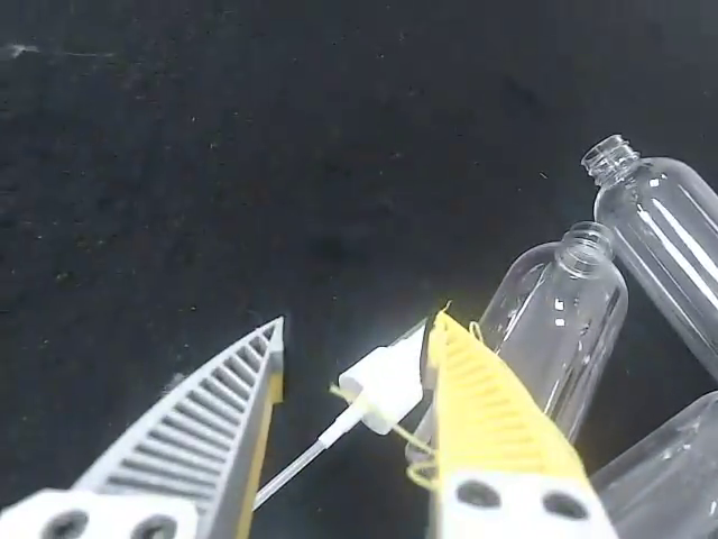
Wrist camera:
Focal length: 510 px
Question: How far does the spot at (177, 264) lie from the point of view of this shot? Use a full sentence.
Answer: The image puts the spot at (177, 264) at a depth of 193 mm.

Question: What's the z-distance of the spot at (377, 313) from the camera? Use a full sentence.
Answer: The camera sees the spot at (377, 313) at a depth of 195 mm.

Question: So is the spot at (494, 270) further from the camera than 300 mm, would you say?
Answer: no

